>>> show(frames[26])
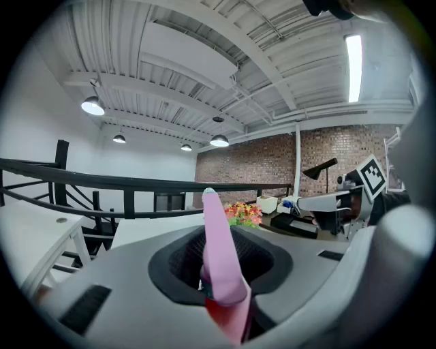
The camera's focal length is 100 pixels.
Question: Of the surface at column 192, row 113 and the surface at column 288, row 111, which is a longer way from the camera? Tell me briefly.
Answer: Looks like the surface at column 192, row 113.

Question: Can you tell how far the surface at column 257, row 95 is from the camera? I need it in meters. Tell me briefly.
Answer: About 2.07 meters.

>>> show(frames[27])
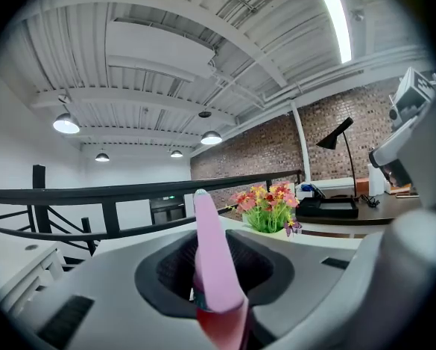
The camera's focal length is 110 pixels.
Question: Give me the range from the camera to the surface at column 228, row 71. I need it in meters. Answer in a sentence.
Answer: The camera is 1.80 meters from the surface at column 228, row 71.

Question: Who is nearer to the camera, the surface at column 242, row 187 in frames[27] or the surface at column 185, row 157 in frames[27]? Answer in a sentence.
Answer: The surface at column 242, row 187 in frames[27] is closer to the camera.

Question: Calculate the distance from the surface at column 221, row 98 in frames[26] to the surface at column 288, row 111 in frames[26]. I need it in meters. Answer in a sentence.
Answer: They're about 2.00 meters apart.

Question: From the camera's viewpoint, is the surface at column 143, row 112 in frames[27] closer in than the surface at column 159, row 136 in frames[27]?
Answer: Yes.

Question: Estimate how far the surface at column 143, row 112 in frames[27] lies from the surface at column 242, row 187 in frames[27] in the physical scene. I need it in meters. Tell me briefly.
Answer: Somewhere around 3.68 meters.

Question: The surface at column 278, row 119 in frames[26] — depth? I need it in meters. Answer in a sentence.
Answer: I'd say 2.55 meters.

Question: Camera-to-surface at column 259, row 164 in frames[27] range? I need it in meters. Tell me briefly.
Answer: Looks like 3.27 meters.

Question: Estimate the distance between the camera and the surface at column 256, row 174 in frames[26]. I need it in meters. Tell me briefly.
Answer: Roughly 3.35 meters.

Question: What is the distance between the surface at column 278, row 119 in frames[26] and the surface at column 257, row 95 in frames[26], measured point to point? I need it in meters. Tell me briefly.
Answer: About 0.98 meters, straight-line.

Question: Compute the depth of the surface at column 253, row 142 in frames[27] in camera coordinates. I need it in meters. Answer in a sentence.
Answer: I'd say 3.41 meters.

